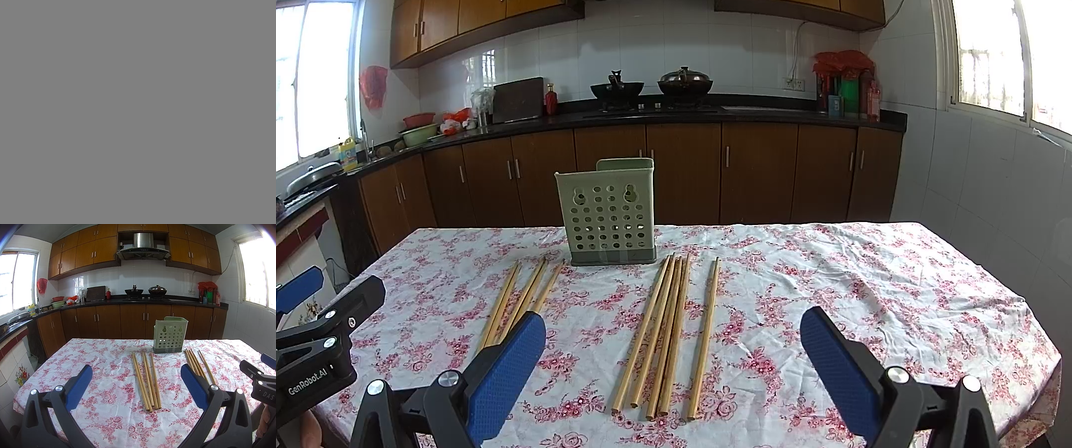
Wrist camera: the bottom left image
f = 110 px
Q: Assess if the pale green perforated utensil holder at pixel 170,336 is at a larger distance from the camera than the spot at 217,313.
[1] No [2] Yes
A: [1]
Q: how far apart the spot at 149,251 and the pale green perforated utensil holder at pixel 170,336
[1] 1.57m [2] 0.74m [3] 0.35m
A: [1]
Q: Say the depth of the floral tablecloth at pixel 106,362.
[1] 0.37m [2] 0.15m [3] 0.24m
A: [1]
